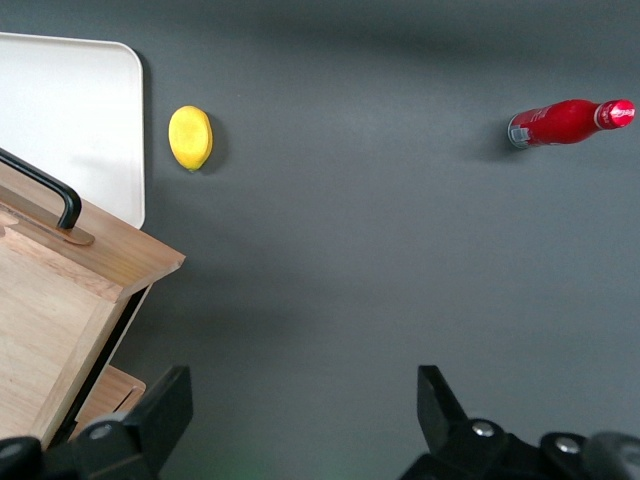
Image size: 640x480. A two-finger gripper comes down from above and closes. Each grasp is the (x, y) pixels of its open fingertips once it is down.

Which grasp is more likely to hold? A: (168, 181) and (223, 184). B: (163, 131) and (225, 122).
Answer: B

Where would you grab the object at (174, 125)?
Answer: [[167, 139], [223, 141]]

